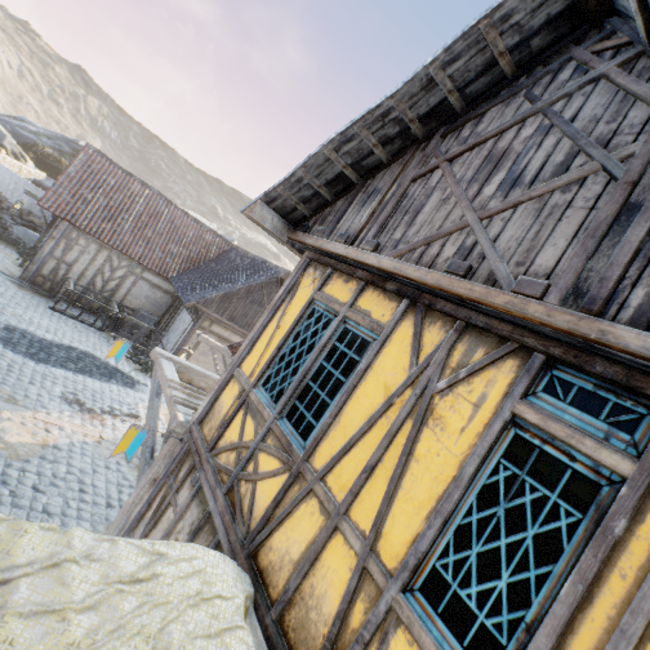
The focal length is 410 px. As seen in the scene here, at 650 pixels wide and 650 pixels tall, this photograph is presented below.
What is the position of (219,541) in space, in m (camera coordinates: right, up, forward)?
(-1.02, -2.13, 4.25)

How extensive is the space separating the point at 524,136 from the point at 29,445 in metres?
9.96

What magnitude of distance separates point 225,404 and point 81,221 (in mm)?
15492

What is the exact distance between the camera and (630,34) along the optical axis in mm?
2999

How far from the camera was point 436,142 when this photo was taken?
4320 mm

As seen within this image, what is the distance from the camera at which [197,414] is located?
5.98 metres

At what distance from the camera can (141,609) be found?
2638 millimetres

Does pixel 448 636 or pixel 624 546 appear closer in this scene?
pixel 624 546

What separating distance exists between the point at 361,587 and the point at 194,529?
97.3 inches

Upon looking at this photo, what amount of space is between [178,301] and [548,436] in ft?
63.0

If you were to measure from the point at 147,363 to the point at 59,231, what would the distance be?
6.27m

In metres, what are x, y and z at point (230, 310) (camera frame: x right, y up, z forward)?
(-3.72, 0.62, 16.85)

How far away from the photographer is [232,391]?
553 cm

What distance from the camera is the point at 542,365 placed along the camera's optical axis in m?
2.61

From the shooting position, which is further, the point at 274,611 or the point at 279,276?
the point at 279,276

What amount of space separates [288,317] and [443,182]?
8.37ft

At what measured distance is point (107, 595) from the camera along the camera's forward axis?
103 inches

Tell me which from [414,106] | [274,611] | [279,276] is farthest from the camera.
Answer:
[279,276]

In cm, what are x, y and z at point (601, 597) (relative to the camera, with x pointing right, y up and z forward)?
(131, -129, 188)

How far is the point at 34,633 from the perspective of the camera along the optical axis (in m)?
2.19

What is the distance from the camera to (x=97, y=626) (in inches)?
94.4

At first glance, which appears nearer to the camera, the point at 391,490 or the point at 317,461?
the point at 391,490

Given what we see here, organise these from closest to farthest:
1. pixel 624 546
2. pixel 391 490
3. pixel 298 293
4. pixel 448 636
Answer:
1. pixel 624 546
2. pixel 448 636
3. pixel 391 490
4. pixel 298 293
